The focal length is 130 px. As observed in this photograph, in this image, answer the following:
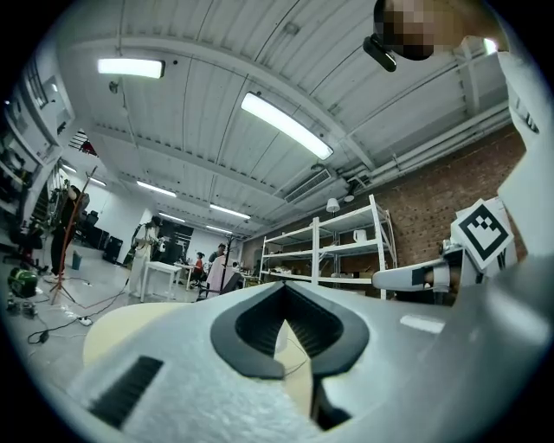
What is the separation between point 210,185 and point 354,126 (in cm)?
339.4

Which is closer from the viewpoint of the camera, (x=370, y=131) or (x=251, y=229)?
(x=370, y=131)

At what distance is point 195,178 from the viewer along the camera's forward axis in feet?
9.670

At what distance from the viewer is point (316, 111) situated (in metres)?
1.199

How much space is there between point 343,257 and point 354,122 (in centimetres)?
218.2

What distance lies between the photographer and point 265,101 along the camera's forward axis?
103.1 cm

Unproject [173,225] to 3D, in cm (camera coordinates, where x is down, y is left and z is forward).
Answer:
(22.5, 470.0, 486.0)

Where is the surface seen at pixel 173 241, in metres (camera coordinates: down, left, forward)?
(0.933, 4.593, 4.713)

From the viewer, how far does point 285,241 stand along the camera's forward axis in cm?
356.5

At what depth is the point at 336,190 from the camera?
93.33 inches

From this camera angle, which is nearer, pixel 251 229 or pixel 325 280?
pixel 325 280

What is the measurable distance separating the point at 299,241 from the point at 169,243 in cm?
540.8

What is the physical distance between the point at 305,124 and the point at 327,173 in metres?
0.861

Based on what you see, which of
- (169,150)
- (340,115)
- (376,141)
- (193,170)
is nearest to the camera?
(340,115)

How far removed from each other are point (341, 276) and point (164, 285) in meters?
4.614

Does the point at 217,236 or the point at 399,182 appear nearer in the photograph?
the point at 399,182

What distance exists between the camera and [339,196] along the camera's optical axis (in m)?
2.555

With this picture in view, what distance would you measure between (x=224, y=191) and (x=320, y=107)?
303.4cm

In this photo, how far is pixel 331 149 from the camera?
4.851 ft

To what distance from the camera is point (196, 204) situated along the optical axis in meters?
3.877

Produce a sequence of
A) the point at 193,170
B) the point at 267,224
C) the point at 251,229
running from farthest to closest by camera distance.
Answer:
1. the point at 251,229
2. the point at 267,224
3. the point at 193,170

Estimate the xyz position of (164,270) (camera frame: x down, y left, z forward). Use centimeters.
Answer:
(92.4, 211.3, 186.2)

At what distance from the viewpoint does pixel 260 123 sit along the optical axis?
1.625 metres
